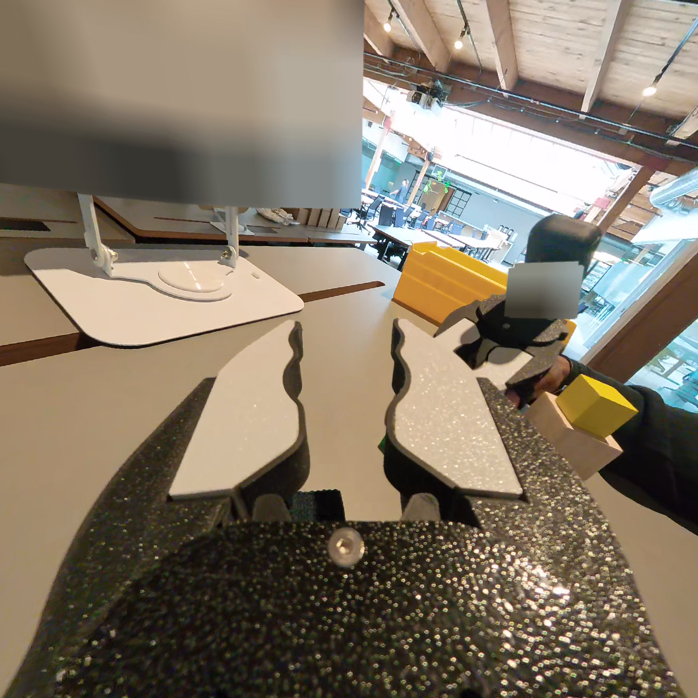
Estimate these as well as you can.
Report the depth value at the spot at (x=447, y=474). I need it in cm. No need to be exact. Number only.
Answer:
7
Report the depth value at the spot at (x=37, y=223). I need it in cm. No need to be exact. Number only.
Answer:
115
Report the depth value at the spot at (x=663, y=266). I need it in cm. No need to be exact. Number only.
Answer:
437
